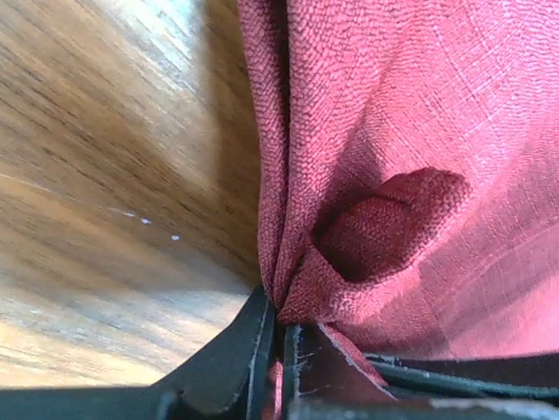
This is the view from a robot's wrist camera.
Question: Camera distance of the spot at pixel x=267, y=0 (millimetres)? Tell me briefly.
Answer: The z-distance from the camera to the spot at pixel x=267, y=0 is 91 mm.

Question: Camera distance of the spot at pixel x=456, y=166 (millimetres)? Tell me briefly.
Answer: The z-distance from the camera to the spot at pixel x=456, y=166 is 143 mm.

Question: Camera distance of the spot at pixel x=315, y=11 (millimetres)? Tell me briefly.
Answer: The z-distance from the camera to the spot at pixel x=315, y=11 is 90 mm.

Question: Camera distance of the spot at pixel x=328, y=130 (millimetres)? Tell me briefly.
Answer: The z-distance from the camera to the spot at pixel x=328, y=130 is 108 mm.

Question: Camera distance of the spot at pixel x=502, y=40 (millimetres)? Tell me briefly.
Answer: The z-distance from the camera to the spot at pixel x=502, y=40 is 122 mm.

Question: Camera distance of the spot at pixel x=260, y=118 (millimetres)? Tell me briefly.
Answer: The z-distance from the camera to the spot at pixel x=260, y=118 is 104 mm.

